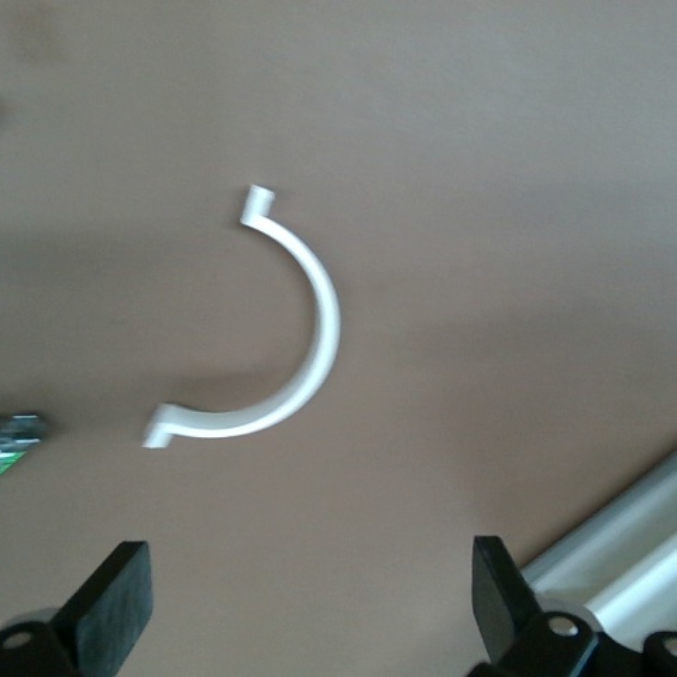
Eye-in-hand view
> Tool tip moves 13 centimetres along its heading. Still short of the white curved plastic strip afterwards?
yes
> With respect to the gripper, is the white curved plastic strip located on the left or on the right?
My answer: left.
